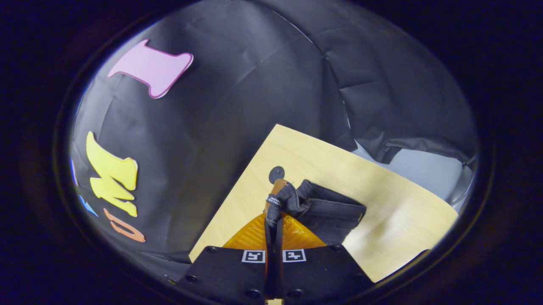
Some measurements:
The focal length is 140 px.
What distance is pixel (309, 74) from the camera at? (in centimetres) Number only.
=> 40.6
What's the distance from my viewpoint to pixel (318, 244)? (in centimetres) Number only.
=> 7.3
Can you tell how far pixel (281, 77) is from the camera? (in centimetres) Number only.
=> 39.6
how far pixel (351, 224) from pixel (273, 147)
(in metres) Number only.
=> 0.338
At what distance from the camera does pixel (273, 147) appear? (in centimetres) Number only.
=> 43.9
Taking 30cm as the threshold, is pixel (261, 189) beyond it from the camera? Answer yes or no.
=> Yes.
